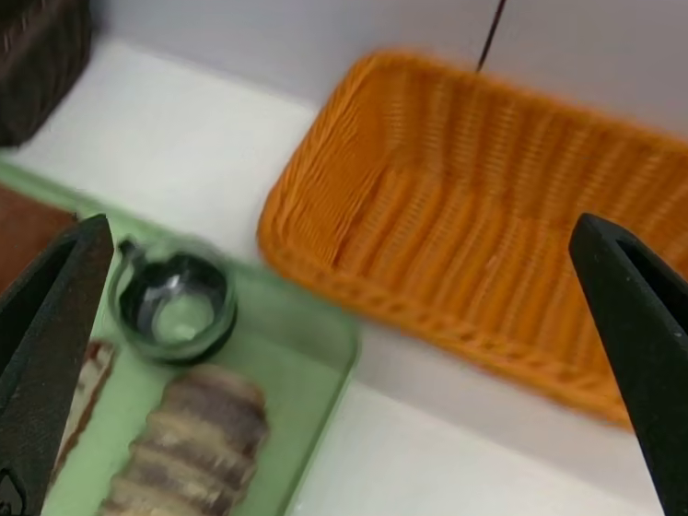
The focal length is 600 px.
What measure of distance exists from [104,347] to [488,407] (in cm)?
24.7

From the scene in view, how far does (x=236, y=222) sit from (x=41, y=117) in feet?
0.620

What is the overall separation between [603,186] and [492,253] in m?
0.086

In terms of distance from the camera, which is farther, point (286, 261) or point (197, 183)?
point (197, 183)

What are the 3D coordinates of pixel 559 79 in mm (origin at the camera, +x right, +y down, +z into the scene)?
(140, -117, 407)

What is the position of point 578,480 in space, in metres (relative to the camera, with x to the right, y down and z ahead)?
(0.138, 0.132, 0.366)

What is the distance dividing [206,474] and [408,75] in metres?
0.287

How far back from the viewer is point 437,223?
442 millimetres

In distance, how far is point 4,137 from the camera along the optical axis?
43.9cm

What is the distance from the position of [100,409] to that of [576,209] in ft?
1.146

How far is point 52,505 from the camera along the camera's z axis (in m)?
0.329

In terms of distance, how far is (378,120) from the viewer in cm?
43.4

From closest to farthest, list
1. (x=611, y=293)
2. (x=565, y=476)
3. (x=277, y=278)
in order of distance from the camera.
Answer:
1. (x=611, y=293)
2. (x=565, y=476)
3. (x=277, y=278)

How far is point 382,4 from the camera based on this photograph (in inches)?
16.26

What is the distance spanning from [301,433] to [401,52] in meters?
0.260

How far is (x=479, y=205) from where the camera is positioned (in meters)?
0.453

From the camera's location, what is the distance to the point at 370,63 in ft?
1.336

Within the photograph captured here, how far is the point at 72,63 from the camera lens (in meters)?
0.479

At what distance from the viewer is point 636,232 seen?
437 millimetres

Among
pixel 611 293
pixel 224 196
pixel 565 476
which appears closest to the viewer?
pixel 611 293

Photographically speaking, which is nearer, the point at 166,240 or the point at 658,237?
the point at 166,240

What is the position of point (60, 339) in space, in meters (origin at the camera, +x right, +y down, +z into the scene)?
(-0.044, 0.013, 0.089)
